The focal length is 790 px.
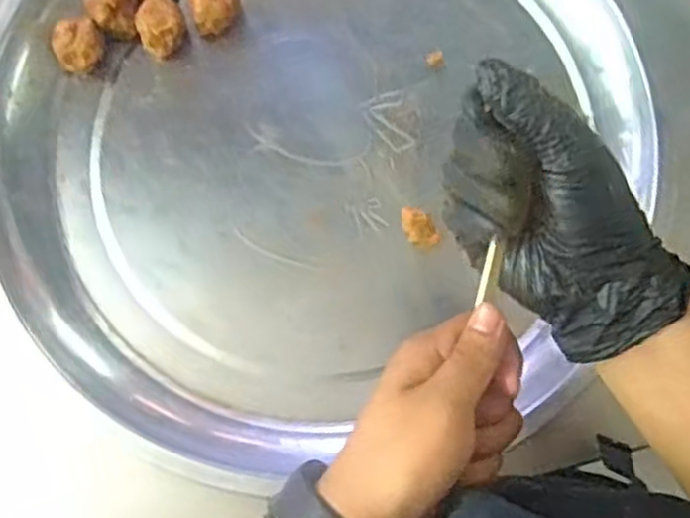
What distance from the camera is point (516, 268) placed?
0.366 metres

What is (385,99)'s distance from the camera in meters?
0.602

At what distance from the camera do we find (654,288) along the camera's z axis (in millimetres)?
343

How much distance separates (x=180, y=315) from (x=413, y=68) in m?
0.254

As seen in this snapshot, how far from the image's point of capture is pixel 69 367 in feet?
1.722

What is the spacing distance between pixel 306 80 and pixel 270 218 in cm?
11.4

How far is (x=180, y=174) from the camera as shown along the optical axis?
1.928ft

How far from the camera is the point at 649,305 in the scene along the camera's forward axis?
13.59 inches

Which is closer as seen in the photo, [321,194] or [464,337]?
[464,337]

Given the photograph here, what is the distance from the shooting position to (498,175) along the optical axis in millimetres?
335

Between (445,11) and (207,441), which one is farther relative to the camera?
(445,11)

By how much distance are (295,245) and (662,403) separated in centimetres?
29.2

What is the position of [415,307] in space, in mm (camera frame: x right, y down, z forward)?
(50, 34, 555)

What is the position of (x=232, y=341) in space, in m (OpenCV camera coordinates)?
(-0.078, 0.058, 0.553)

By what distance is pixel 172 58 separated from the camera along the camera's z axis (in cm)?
61.6

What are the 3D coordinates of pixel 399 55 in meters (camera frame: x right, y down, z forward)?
(0.042, -0.155, 0.615)

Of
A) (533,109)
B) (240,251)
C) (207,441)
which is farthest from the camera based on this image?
(240,251)

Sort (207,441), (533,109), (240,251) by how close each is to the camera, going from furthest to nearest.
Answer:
(240,251), (207,441), (533,109)

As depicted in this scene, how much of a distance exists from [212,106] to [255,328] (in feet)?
0.569

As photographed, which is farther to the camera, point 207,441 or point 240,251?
point 240,251

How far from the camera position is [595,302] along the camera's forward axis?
349mm

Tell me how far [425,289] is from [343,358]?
7.6 cm

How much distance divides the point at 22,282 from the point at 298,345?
0.188 m
